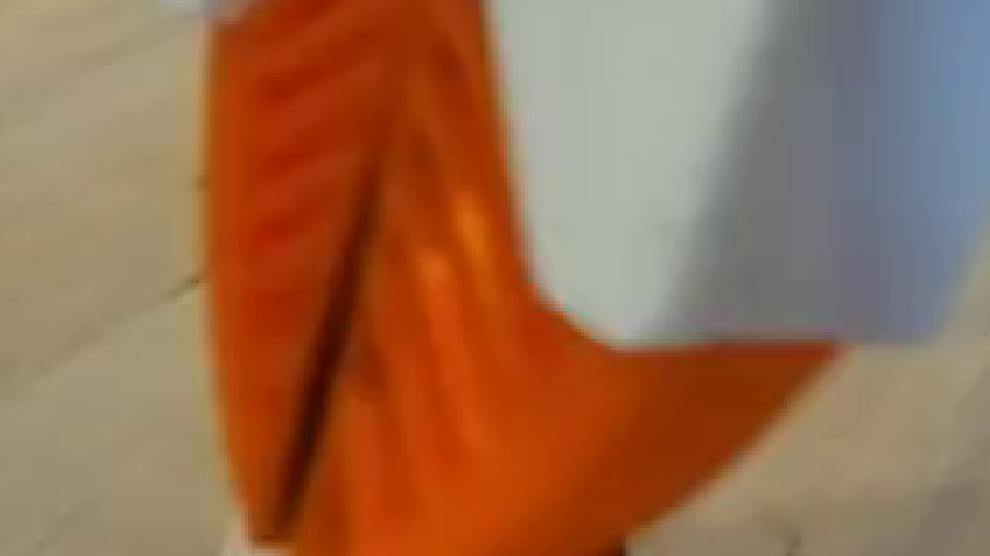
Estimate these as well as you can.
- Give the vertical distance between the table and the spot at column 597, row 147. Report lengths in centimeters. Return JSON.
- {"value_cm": 24.1}
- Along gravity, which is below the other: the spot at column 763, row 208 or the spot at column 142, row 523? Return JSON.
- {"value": "spot at column 142, row 523"}
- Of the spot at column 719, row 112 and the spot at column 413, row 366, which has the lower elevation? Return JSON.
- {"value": "spot at column 413, row 366"}
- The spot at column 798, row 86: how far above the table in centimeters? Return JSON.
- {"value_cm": 24.7}
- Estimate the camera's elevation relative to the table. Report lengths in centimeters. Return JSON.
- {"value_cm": 28.2}
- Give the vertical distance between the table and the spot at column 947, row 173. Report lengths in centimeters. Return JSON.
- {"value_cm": 23.9}
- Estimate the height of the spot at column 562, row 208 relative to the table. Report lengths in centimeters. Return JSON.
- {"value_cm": 23.6}
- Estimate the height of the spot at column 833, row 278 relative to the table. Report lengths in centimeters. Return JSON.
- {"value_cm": 23.4}
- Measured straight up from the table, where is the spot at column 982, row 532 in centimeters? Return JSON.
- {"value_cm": 0.0}
